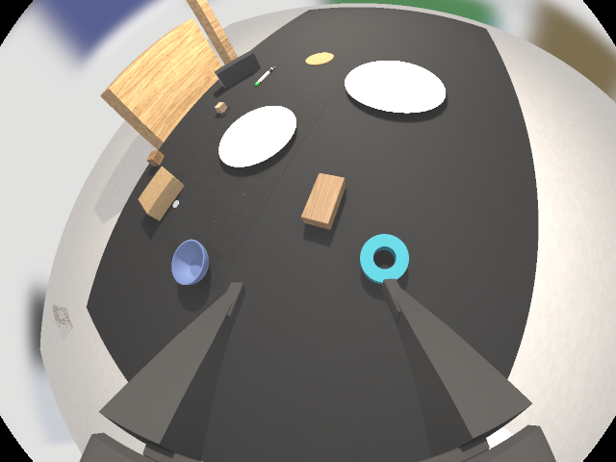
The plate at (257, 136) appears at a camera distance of 0.46 metres.
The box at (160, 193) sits 0.43 metres from the camera.
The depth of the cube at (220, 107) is 0.53 metres.
